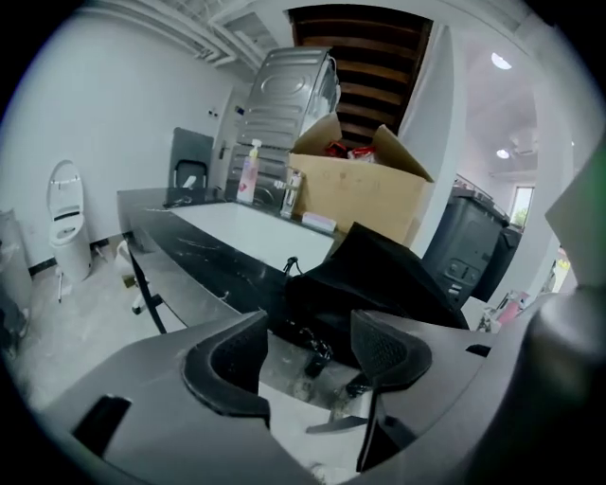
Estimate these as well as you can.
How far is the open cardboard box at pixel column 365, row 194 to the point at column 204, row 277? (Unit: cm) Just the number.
50.3
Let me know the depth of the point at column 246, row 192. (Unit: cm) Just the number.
54.9
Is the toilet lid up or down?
Up
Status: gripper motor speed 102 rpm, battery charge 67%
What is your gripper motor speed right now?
My gripper motor speed is 102 rpm.
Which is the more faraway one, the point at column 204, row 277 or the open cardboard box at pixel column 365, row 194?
open cardboard box at pixel column 365, row 194
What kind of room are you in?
A bathroom or washroom
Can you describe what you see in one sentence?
I see a bathroom with a sink set in a black counter, a pump bottle and a cardboard box near it, a toilet on the left, and dark bins on the right.
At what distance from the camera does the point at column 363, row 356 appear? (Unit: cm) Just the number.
7.0
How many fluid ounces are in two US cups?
There are 16 US fluid ounces in two US cups.
